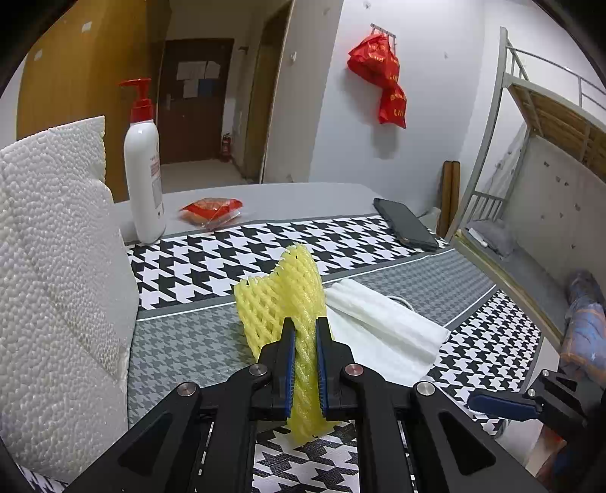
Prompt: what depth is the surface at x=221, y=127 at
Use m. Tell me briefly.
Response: The estimated depth of the surface at x=221, y=127 from the camera is 3.009 metres.

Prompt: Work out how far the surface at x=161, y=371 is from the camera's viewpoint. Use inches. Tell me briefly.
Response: From where the picture was taken, the surface at x=161, y=371 is about 5.3 inches away.

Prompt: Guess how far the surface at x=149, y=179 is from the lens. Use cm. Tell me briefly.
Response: The camera is separated from the surface at x=149, y=179 by 20.4 centimetres.

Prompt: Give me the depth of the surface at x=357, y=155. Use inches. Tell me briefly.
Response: The surface at x=357, y=155 lies at roughly 52.6 inches from the camera.

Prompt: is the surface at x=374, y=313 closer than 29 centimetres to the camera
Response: Yep.

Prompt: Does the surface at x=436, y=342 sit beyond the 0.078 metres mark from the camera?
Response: Yep.

